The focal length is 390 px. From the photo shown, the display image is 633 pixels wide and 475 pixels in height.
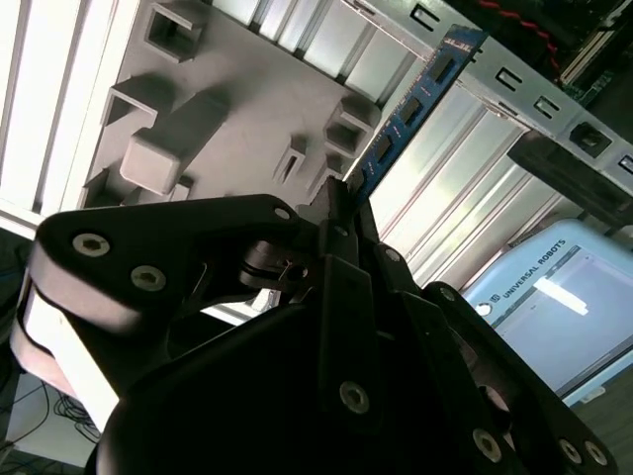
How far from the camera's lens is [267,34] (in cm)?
30.5

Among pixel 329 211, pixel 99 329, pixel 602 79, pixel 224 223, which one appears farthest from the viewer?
pixel 602 79

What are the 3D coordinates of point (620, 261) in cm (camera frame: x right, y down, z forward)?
(29.4, 2.6, 37.3)

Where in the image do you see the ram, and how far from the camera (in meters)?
[411,105], 0.139 meters

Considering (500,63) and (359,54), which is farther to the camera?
(359,54)

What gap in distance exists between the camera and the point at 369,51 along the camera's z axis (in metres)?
0.310

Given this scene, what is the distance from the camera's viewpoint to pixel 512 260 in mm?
374

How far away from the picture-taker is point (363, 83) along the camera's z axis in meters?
0.322

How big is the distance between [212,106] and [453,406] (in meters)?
0.297

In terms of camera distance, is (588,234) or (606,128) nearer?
(606,128)

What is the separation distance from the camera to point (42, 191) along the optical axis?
1.247 feet

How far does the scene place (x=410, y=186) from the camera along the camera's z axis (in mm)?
370

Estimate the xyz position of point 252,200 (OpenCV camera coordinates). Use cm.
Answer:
(-1.8, -1.0, 11.2)

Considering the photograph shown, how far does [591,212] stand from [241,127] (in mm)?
264

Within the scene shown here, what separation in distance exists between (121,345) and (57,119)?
35.3 centimetres

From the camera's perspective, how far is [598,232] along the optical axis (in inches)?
14.34

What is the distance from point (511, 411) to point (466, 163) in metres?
0.297

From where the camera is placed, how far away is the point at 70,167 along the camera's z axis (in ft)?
1.199
